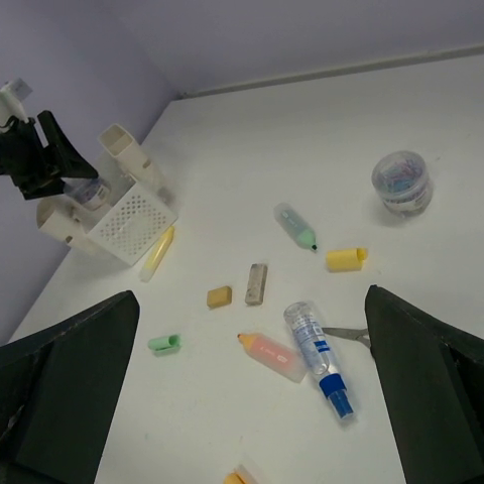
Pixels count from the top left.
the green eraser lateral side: left
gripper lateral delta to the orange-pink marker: 2 centimetres to the right
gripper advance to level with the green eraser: 16 centimetres
